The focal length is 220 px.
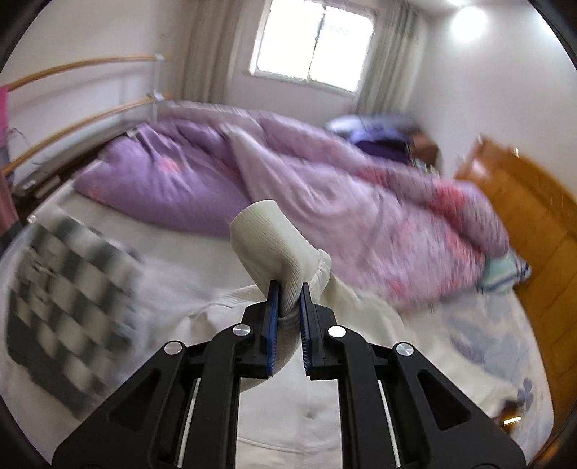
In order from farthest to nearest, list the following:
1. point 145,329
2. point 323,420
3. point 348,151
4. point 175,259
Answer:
1. point 348,151
2. point 175,259
3. point 145,329
4. point 323,420

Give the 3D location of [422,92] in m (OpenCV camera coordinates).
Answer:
(1.670, -1.753, 1.986)

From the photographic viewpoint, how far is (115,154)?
1.874 ft

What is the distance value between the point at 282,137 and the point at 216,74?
2.203 m

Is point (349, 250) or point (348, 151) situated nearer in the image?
point (349, 250)

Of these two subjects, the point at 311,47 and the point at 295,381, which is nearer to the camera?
the point at 295,381

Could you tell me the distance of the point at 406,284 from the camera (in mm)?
433

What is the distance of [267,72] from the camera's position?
2.275 m

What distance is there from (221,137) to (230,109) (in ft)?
1.162

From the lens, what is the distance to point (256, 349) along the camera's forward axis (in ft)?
0.226

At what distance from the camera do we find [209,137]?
2.342 feet

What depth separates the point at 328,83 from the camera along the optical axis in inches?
93.60

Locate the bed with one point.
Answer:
[479, 346]

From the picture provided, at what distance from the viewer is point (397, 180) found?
0.635 metres

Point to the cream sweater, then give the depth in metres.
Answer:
(273, 248), 0.112 metres

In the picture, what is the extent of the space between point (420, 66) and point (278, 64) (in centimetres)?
194.4

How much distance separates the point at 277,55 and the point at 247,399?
127.39 inches

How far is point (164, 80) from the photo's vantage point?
79.84 inches

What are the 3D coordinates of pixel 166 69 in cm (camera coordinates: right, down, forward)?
(-159.3, -210.8, 195.2)
